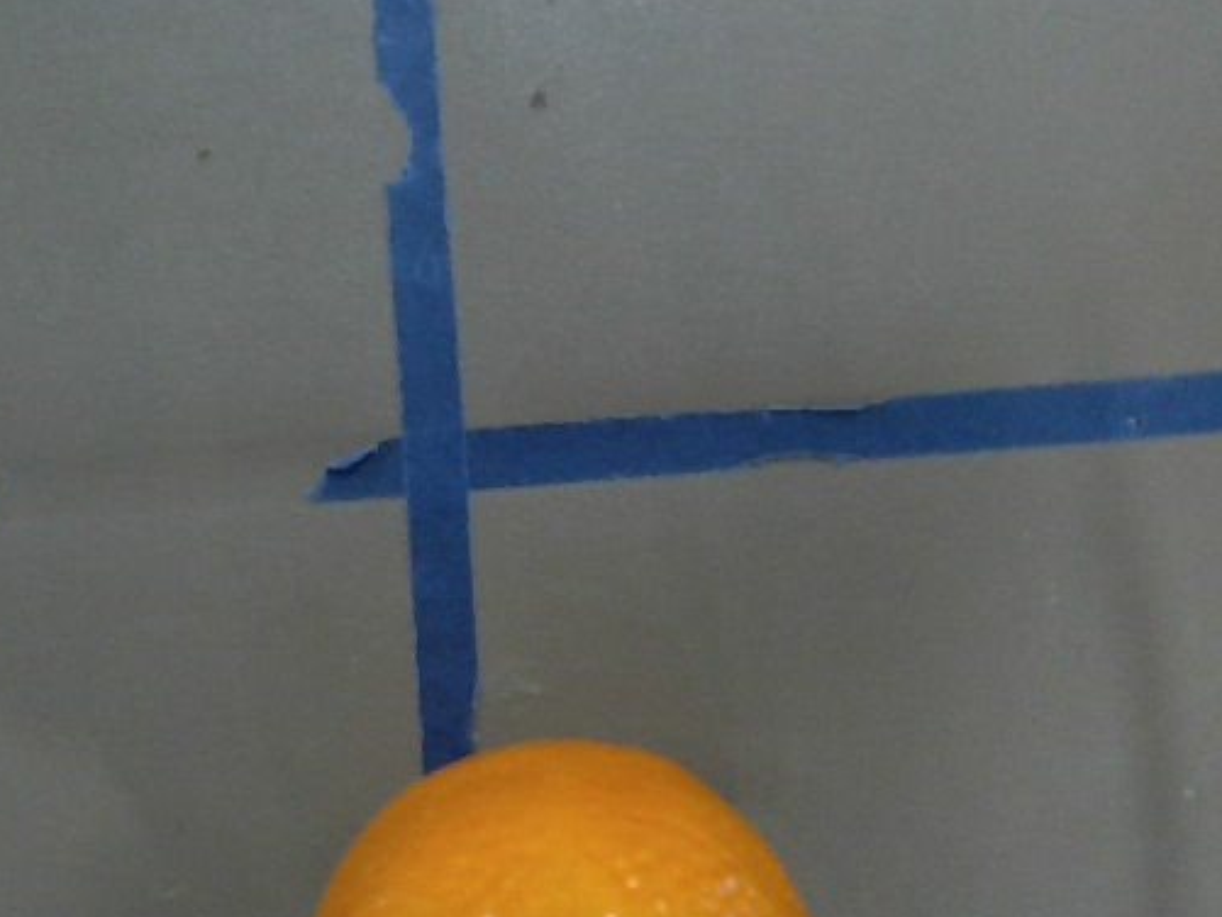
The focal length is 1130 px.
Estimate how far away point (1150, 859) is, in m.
0.18
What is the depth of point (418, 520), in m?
0.18
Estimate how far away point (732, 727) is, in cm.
17.7
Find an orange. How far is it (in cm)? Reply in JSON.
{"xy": [562, 840], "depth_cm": 13.6}
